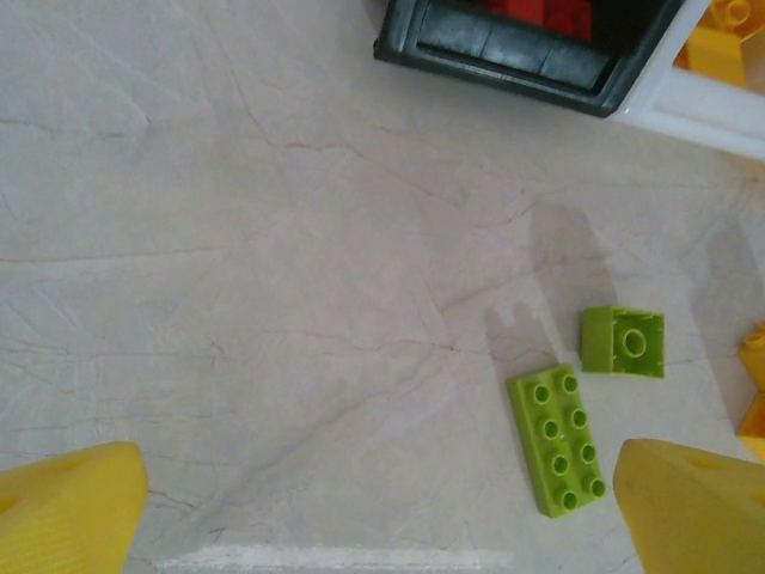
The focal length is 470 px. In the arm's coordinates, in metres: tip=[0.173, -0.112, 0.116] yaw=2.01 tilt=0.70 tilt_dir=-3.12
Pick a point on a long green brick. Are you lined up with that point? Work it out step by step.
Long green brick: at (558, 439)
Spot straight below the gripper: (295, 419)
Error right in the image ≈ 0.117 m
Error up in the image ≈ -0.012 m
Image right, in the arm's axes = (cos(yaw), sin(yaw)) = (cos(2.01), sin(2.01)) = (-0.425, 0.905)
Image up, in the arm's axes = (-sin(yaw), cos(yaw)) = (-0.905, -0.425)
Move = error right × image right + error up × image up = 0.117 × (-0.425, 0.905) + (-0.012) × (-0.905, -0.425) = (-0.039, 0.111) m
New position = tip + move = (0.173, -0.112) + (-0.039, 0.111) = (0.134, -0.001) m
Distance to move = √((-0.039)² + 0.111²) = 0.118 m
Lined up (within 0.02 m)? 0.118 ≥ 0.02, so no
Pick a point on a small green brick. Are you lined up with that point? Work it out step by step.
Small green brick: at (622, 341)
Spot straight below the gripper: (295, 419)
Error right in the image ≈ 0.146 m
Error up in the image ≈ 0.031 m
Image right, in the arm's axes = (cos(yaw), sin(yaw)) = (cos(2.01), sin(2.01)) = (-0.425, 0.905)
Image up, in the arm's axes = (-sin(yaw), cos(yaw)) = (-0.905, -0.425)
Move = error right × image right + error up × image up = 0.146 × (-0.425, 0.905) + 0.031 × (-0.905, -0.425) = (-0.090, 0.119) m
New position = tip + move = (0.173, -0.112) + (-0.090, 0.119) = (0.083, 0.007) m
Distance to move = √((-0.090)² + 0.119²) = 0.149 m
Lined up (within 0.02 m)? 0.149 ≥ 0.02, so no
